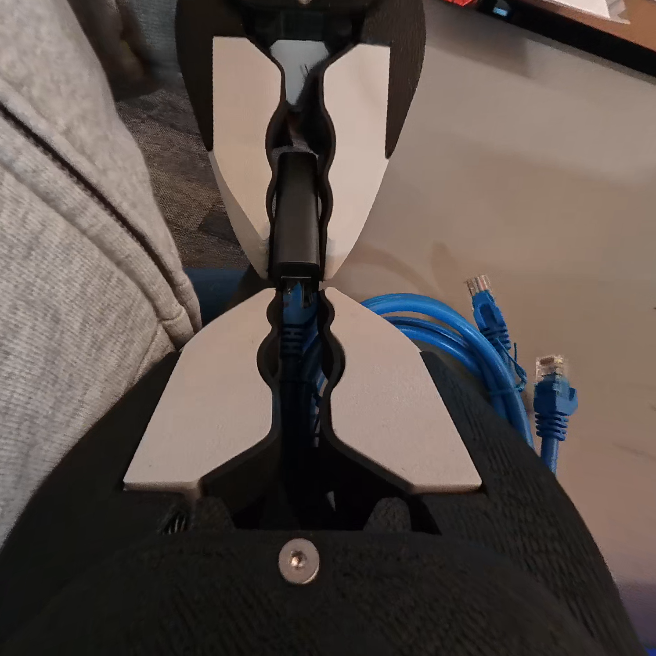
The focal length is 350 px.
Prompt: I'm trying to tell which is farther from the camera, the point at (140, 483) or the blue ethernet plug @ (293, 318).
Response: The blue ethernet plug @ (293, 318) is more distant.

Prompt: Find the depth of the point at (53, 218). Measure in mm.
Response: The point at (53, 218) sits about 75 mm away.

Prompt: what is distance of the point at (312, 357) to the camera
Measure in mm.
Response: About 127 mm.

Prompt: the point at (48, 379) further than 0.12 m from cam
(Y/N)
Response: N

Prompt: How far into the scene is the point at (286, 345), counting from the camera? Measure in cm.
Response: Approximately 12.6 cm.

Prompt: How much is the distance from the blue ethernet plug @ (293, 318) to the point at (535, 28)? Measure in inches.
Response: The distance is about 18.5 in.

